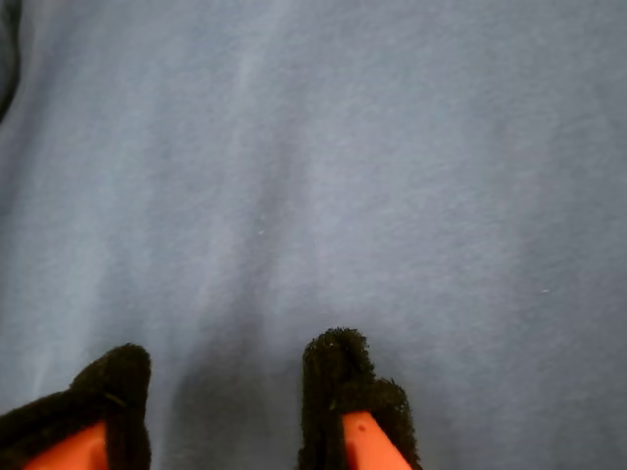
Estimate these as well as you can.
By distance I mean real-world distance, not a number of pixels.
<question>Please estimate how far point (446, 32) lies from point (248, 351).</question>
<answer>Approx. 10.3 cm</answer>
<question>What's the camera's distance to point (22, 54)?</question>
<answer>Approx. 12.1 cm</answer>
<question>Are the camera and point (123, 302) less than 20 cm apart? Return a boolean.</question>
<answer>True</answer>
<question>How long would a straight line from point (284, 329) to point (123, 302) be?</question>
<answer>Approx. 4.8 cm</answer>
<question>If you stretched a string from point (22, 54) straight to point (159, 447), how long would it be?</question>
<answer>Approx. 14.3 cm</answer>
